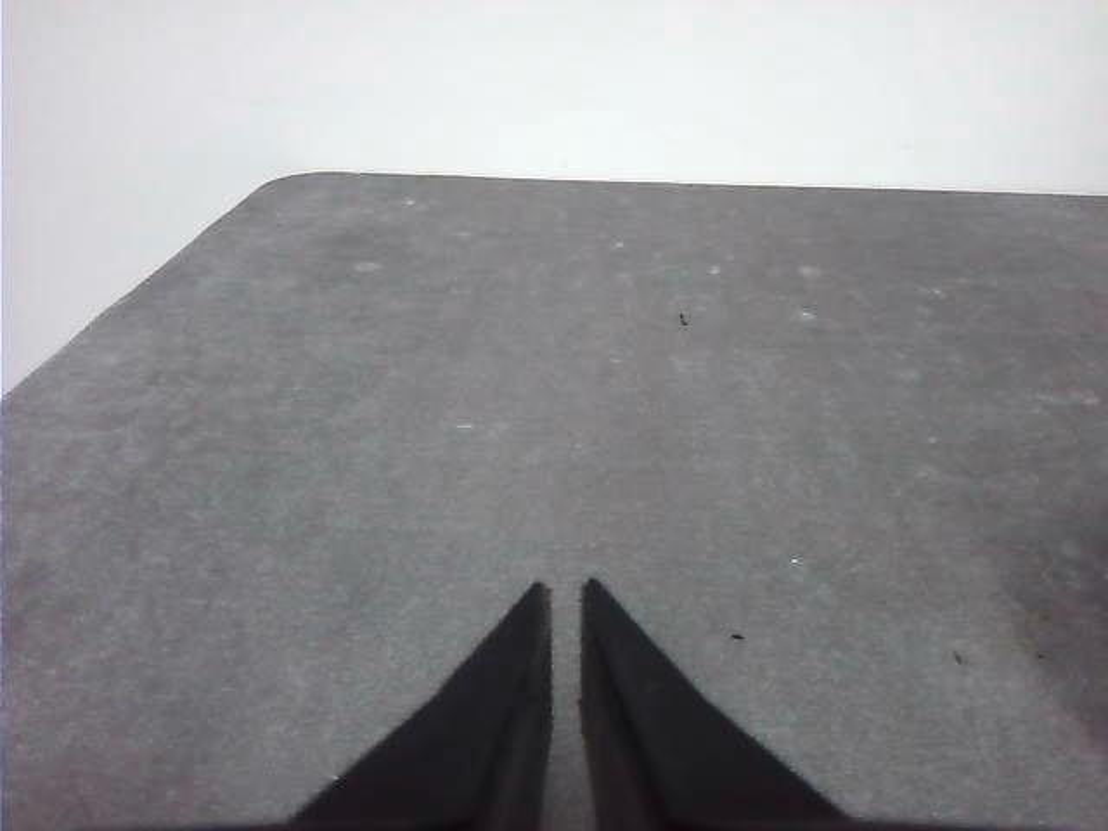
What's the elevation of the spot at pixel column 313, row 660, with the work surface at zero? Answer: The spot at pixel column 313, row 660 is 0.000 m above the work surface.
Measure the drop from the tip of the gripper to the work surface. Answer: The fingertips are 0.117 m off the work surface.
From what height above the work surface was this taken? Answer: The camera is 0.208 m above the work surface.
